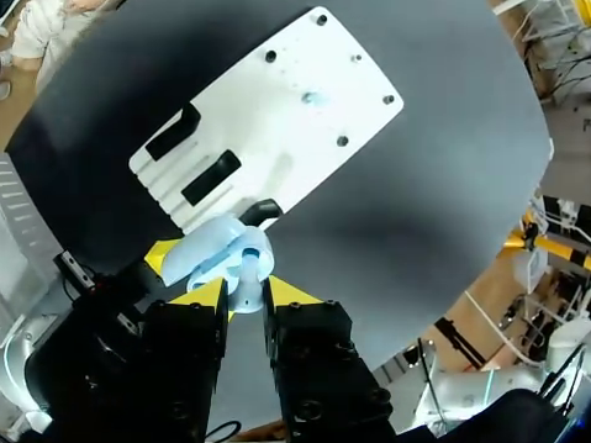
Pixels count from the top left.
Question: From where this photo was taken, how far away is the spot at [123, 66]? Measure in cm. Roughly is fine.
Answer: 22

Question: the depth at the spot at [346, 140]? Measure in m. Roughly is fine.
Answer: 0.27

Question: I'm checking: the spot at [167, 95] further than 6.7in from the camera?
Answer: yes

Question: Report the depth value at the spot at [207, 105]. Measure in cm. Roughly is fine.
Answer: 24

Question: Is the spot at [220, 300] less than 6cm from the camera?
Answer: no

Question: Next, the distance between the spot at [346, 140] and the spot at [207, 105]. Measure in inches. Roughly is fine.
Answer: 6

